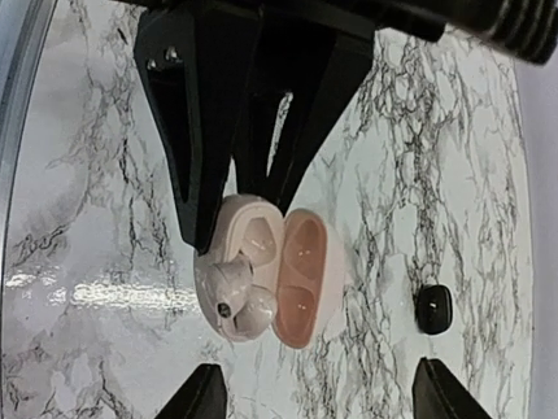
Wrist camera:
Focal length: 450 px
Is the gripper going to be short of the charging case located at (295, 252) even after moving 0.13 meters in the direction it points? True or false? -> false
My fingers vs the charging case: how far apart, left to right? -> 0.008 meters left
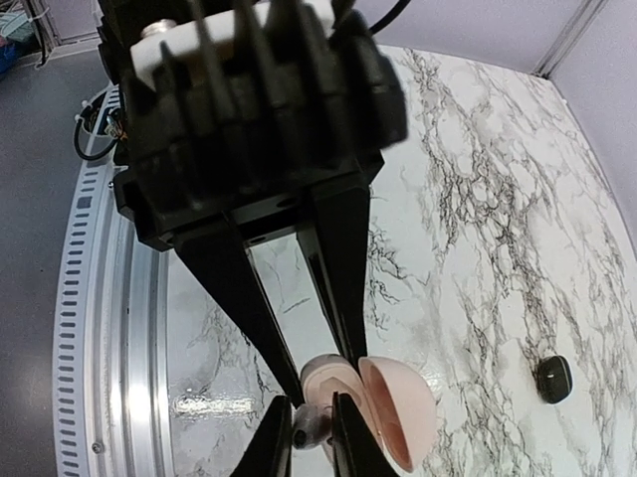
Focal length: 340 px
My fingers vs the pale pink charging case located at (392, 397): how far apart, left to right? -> 0.024 meters right
